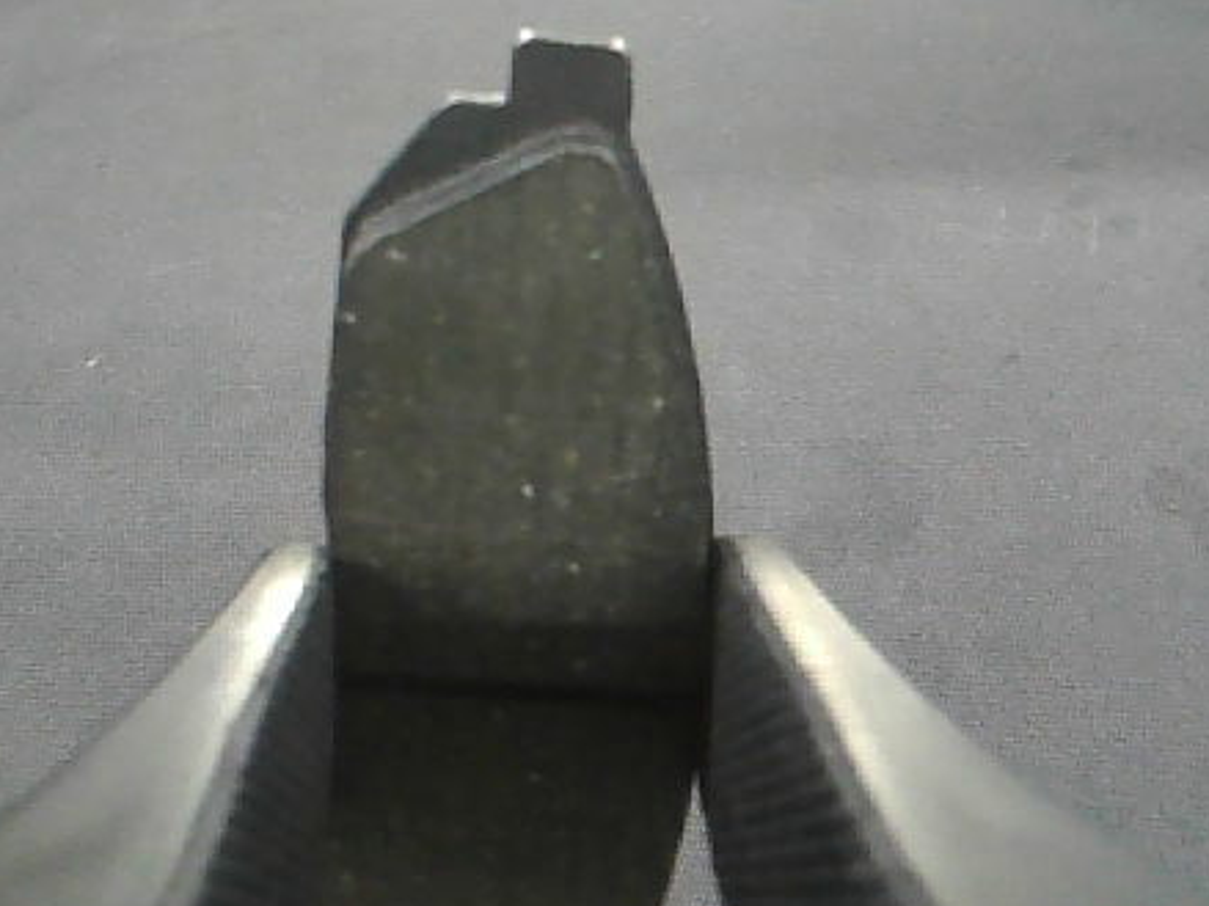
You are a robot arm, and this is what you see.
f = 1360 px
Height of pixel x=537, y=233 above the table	27.6 centimeters
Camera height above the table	34.6 centimeters
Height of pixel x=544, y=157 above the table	28.2 centimeters
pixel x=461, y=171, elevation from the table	28.1 centimeters
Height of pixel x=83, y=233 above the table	0.0 centimeters
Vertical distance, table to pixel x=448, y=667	24.3 centimeters
